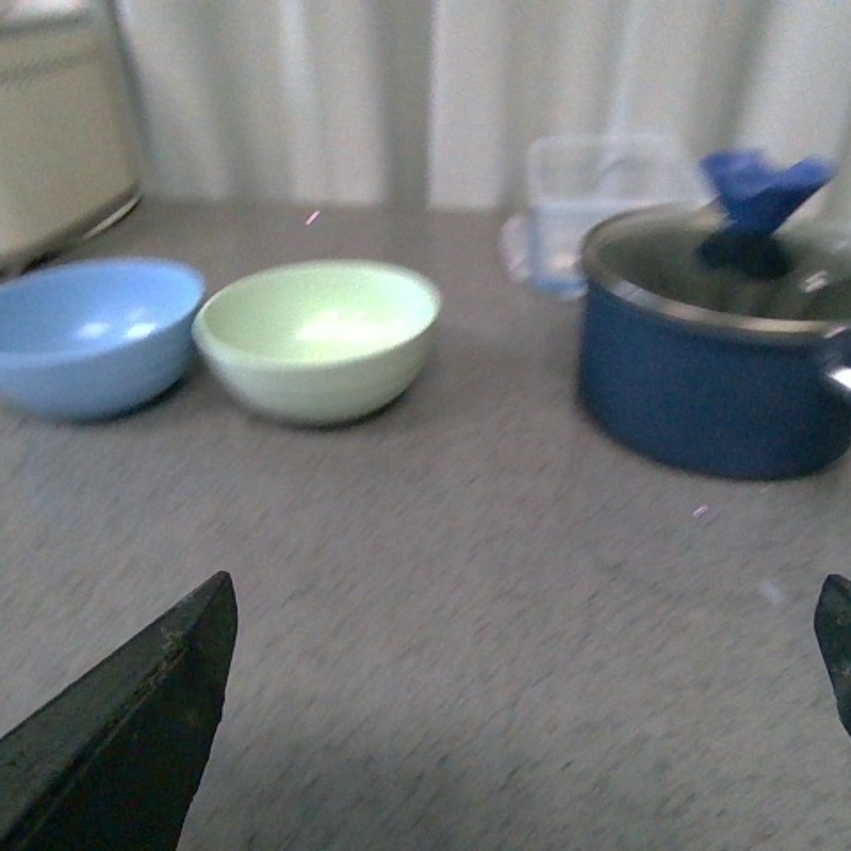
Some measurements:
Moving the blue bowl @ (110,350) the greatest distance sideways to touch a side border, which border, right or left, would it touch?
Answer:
Right
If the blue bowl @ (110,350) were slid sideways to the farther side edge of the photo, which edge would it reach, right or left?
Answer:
Right
